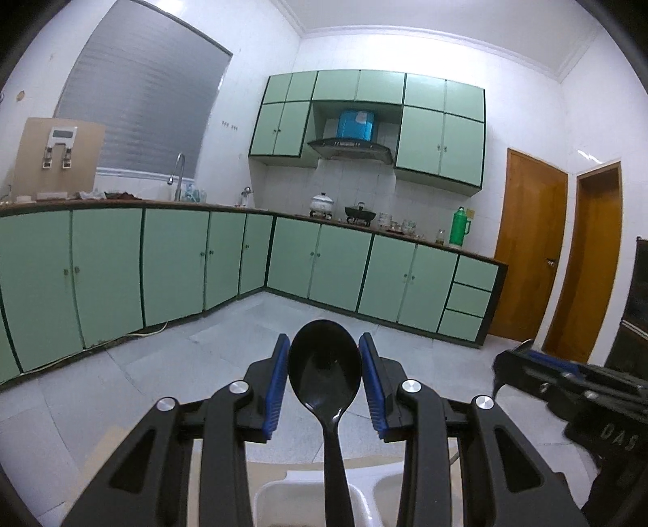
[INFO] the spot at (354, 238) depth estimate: 2.04 m.
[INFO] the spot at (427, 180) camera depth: 2.01 m.
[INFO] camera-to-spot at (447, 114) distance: 1.65 m.
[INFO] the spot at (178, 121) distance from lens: 1.44 m.
